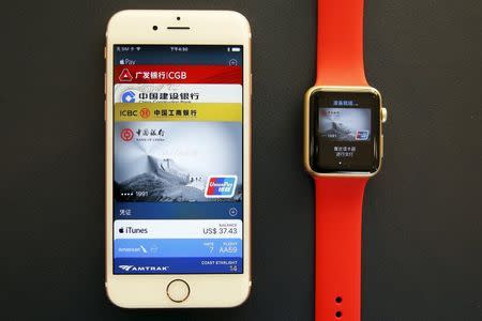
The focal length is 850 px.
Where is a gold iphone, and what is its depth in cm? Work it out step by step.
Location: (178, 158)
Edge pixels: (178, 11), (178, 306)
Size in the image = 306 − 11 = 295 px
Actual size ≈ 13.8 cm
Depth = focal length × actual size / size in the image = 850 × 13.8 / 295 = 39.8 cm
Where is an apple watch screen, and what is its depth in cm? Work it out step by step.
Location: (344, 132)
Edge pixels: (344, 92), (345, 171)
Size in the image = √((345 − 344)² + (171 − 92)²) = 79 px
Actual size ≈ 3.7 cm
Depth = focal length × actual size / size in the image = 850 × 3.7 / 79 = 39.8 cm
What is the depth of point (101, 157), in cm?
40.8
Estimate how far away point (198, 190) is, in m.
0.40
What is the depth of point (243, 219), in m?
0.40
